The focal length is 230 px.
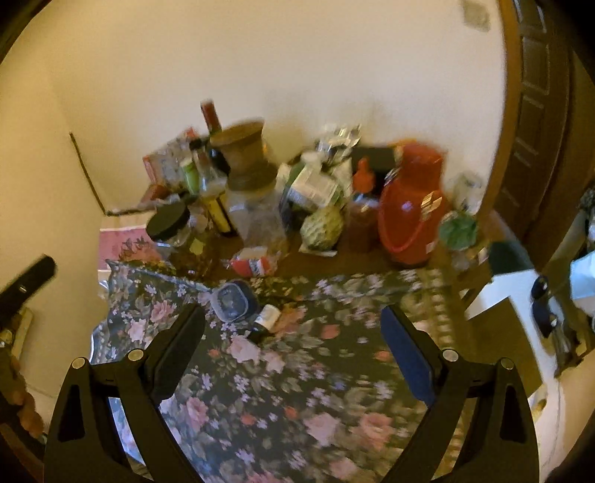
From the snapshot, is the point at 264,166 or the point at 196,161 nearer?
the point at 264,166

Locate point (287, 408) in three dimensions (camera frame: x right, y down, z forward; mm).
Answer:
(-5, 223, 256)

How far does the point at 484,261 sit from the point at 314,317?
2.175 feet

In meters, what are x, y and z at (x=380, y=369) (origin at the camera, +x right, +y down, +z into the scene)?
(0.123, 0.172, 0.266)

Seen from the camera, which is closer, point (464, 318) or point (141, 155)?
point (464, 318)

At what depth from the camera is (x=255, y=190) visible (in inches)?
13.96

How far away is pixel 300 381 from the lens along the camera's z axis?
282 millimetres

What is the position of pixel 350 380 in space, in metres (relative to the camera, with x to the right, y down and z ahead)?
(0.082, 0.184, 0.267)

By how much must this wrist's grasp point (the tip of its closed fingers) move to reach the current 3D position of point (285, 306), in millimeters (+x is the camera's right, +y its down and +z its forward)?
(-10, 64, 241)

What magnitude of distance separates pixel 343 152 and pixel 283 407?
1.821ft

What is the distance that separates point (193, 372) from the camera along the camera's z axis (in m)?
0.314

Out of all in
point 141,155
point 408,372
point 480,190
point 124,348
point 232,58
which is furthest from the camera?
point 141,155

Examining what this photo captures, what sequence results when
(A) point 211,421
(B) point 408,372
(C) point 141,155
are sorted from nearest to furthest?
(B) point 408,372, (A) point 211,421, (C) point 141,155

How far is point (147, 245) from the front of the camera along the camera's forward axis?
481 millimetres

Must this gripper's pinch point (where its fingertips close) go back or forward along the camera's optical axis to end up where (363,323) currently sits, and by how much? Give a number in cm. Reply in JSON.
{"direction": "forward", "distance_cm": 19.3}

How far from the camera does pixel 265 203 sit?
372mm

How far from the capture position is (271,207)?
1.258 ft

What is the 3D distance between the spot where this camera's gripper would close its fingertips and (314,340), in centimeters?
22.1

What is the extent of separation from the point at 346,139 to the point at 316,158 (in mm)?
96

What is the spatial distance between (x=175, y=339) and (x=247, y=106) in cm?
59.6

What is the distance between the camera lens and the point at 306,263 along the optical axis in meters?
0.422

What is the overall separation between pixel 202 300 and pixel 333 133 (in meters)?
0.500

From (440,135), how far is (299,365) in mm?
660

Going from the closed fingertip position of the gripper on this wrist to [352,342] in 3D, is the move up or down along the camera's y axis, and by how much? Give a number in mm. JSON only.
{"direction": "down", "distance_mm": 105}

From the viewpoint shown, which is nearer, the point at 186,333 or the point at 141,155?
the point at 186,333

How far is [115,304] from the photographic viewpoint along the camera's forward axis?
40.2 cm

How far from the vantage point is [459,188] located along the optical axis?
56.1 centimetres
